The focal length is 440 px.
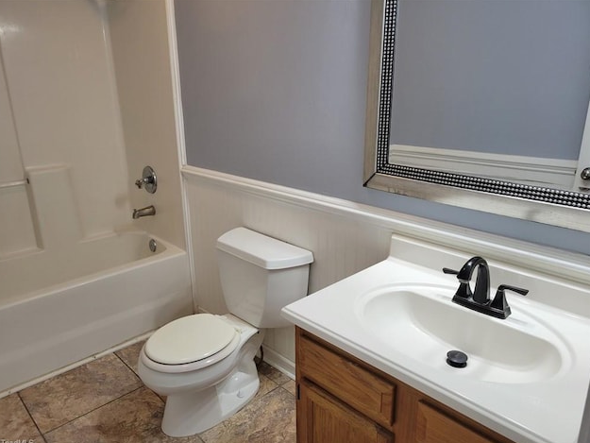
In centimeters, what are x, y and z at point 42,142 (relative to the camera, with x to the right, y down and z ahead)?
(-149, -47, 262)

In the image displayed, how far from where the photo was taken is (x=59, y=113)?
8.68 ft

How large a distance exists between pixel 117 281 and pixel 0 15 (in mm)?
1535

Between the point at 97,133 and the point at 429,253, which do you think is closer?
the point at 429,253

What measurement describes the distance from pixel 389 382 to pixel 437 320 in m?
0.31

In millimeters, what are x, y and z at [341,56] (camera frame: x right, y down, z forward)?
(160, -572, 1539)

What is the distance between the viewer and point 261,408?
1.98 m

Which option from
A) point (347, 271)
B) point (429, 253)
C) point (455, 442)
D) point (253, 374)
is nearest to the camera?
point (455, 442)

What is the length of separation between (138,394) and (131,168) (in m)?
1.46

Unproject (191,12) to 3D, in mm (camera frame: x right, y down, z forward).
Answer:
(-482, -967, 2058)

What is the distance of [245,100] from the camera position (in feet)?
6.37

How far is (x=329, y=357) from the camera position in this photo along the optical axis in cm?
117

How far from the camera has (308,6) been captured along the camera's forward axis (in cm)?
159

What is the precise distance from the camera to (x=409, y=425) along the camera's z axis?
3.39 ft

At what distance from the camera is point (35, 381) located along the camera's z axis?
2.13m

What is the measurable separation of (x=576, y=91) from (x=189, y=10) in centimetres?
167

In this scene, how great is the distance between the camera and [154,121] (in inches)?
98.3

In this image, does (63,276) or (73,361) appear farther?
(63,276)

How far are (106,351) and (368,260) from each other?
5.15ft

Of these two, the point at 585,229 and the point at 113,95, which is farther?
the point at 113,95

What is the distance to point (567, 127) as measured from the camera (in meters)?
1.09

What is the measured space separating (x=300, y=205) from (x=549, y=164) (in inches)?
36.5

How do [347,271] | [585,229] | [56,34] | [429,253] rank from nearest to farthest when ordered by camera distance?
[585,229]
[429,253]
[347,271]
[56,34]
